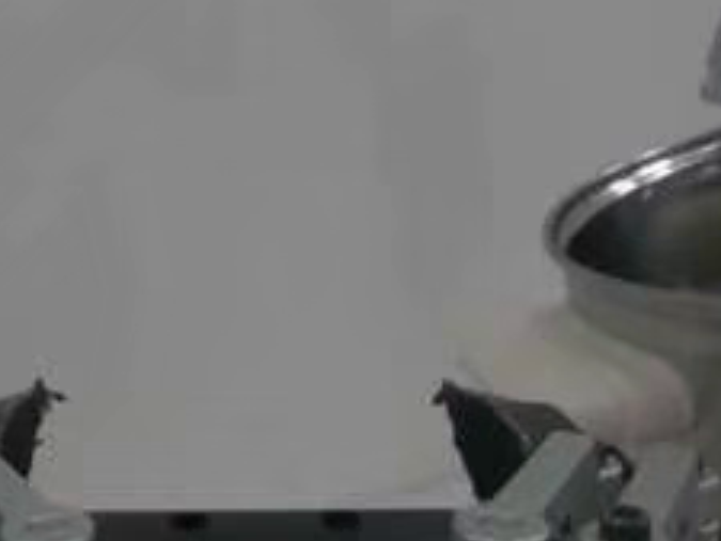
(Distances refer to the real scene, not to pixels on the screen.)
* **line length the spot at [632, 132] to the spot at [181, 465]:** 13.9 inches
* **the spot at [386, 385] to the spot at [190, 475] straight line:** 5.3 inches
* **lens-to-spot at [190, 475] distance:** 26.4 inches
* **the spot at [536, 24] observed depth:** 26.1 inches
* **the spot at [203, 212] camera distance:** 25.0 inches
* **estimated 3D distance, the spot at [203, 212] to the spot at [536, 24]:** 9.3 inches
* **the spot at [181, 465] distance from lens:** 26.3 inches
